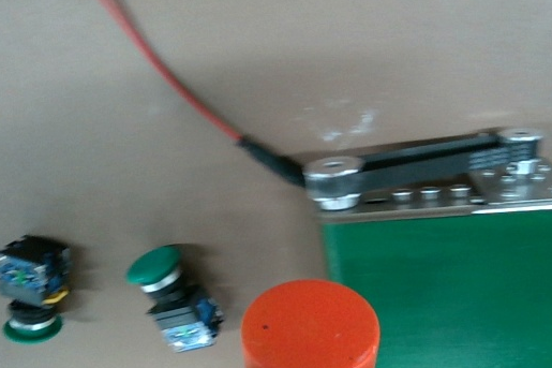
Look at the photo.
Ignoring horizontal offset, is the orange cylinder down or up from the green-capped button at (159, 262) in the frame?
down
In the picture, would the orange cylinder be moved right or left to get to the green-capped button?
left
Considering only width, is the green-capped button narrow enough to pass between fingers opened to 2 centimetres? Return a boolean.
false
